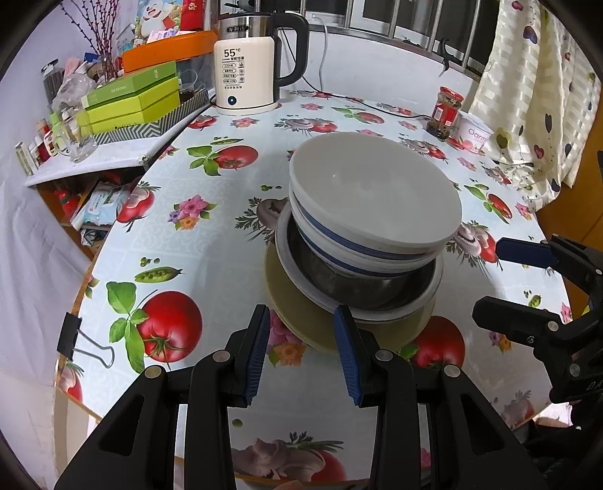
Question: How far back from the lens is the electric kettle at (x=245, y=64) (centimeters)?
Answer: 32.6 centimeters

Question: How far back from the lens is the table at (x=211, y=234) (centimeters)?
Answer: 23.0 centimeters

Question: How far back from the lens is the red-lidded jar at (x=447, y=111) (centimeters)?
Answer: 39.3 centimeters

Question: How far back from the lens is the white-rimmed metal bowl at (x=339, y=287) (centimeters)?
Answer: 15.3 centimeters

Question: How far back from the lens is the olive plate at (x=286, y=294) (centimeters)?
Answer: 16.3 centimeters

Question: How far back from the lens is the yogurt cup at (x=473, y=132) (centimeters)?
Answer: 40.7 centimeters

